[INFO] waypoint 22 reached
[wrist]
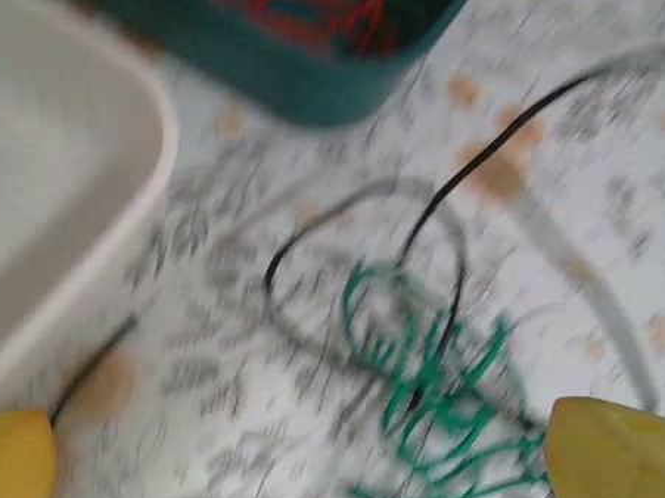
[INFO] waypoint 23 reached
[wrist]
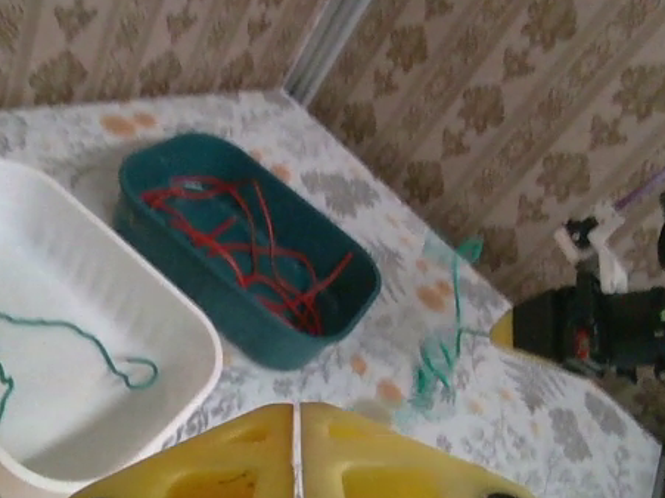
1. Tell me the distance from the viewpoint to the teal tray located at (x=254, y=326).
About 18 inches
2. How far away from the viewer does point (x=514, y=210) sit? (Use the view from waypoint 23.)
About 32 inches
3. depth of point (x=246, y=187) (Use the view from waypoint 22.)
About 11 inches
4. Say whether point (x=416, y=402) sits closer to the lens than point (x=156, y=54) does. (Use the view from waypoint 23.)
Yes
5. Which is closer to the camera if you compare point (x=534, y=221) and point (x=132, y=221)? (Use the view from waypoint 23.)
Point (x=132, y=221)
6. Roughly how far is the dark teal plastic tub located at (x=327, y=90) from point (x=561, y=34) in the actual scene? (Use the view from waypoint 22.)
About 8 inches
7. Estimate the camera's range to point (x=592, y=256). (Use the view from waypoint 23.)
About 19 inches
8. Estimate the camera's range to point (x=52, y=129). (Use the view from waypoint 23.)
About 22 inches
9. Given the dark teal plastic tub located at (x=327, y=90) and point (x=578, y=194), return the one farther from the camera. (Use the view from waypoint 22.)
Point (x=578, y=194)
